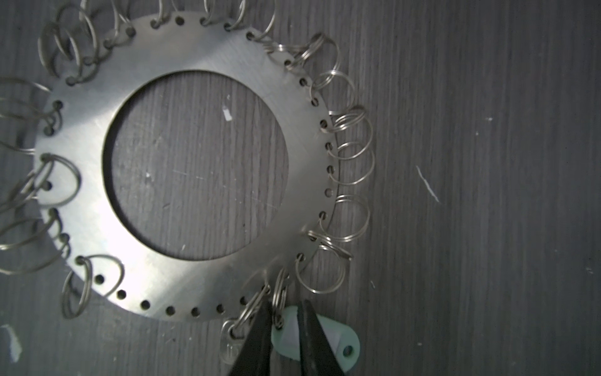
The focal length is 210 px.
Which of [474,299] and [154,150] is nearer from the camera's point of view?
[154,150]

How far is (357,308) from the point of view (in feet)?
0.37

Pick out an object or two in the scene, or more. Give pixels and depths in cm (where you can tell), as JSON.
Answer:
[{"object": "keyring", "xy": [194, 286]}, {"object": "tag", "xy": [339, 342], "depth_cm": 10.9}]

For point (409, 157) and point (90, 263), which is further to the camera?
point (409, 157)

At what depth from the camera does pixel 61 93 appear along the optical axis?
0.10 meters

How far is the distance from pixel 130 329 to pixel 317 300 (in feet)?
0.29

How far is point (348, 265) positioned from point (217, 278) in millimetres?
68

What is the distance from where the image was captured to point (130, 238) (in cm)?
9.8

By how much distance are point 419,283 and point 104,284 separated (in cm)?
16.0

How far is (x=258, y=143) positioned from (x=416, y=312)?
0.12m

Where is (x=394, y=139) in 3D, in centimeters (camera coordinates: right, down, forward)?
(6.1, -2.7, 11.8)

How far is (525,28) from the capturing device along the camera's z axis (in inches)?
5.20

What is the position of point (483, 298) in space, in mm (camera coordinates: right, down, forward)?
(116, 59, 123)

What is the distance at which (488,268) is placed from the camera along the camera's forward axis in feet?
0.41

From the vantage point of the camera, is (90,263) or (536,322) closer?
(90,263)

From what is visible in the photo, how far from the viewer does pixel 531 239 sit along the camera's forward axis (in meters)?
0.13

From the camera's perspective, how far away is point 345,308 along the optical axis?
0.366 feet

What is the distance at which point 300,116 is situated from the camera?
0.363 feet
